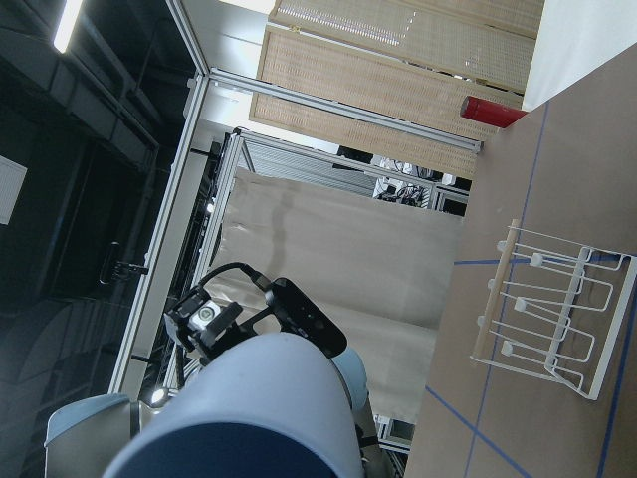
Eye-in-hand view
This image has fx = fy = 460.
Can you tell how far point (180,169) is from the camera? Round it. Answer in a sentence.
Answer:
I'd say 1.4 m.
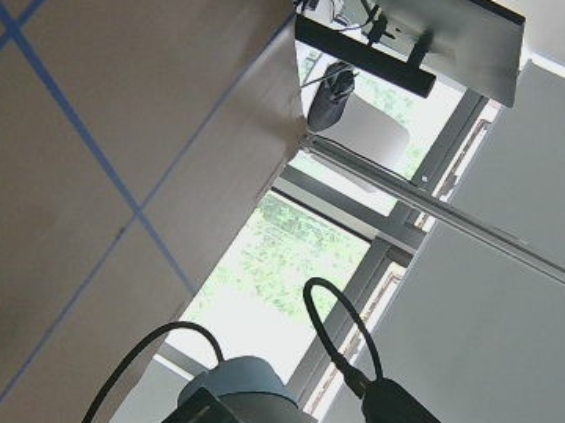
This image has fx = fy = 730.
Can you tell how far point (222,220) is from the camera? Round it. Answer in a sentence.
Answer:
I'd say 1.3 m.
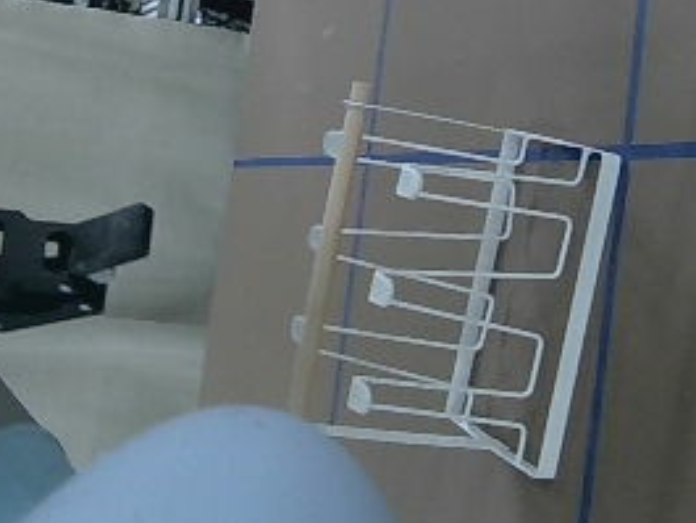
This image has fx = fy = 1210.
Can you tell how far point (613,453) is from the camera? Round it. Answer in a sentence.
Answer:
I'd say 0.8 m.
